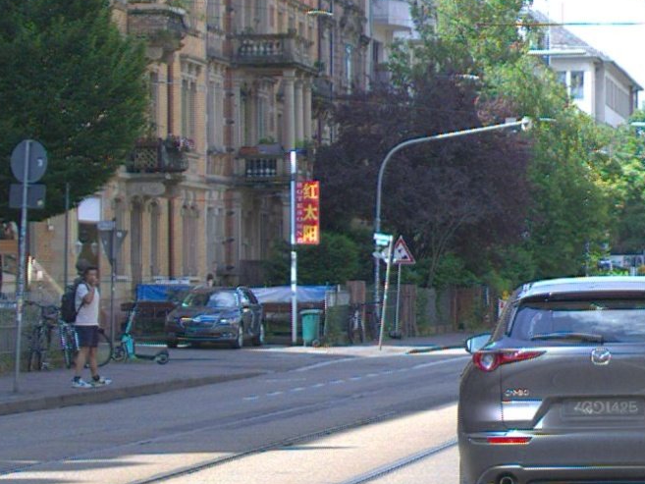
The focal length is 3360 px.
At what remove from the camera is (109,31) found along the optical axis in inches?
2665

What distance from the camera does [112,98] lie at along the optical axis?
6727 centimetres

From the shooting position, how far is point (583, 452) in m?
19.0

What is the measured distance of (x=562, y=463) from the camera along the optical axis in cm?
1909

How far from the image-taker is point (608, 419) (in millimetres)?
19244
